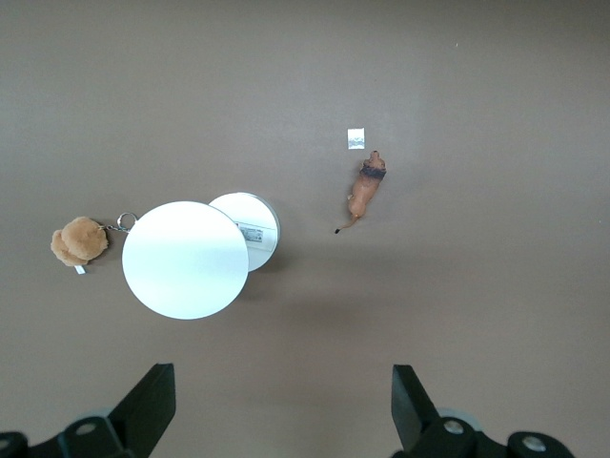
### What distance is point (377, 297) from the camera at in mm? Answer in JSON.
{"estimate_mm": 578}

### Depth of point (239, 159) from the viewer in mm? Answer in JSON.
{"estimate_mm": 551}

### What's the distance to point (486, 301) from the camera position in mm? Answer in JSON.
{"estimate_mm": 578}

### Distance of point (579, 91) from the lens in mm? Answer in JSON.
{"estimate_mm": 533}

### So how far away from us is point (290, 18) in this picture in mm? Answer in JSON.
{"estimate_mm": 523}

### I'm wondering how far point (290, 18) is from point (579, 91). (in mm) Answer in JSON.
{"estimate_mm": 433}

### What's the camera depth reading for point (331, 135) in mm? Answer in JSON.
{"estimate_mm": 545}

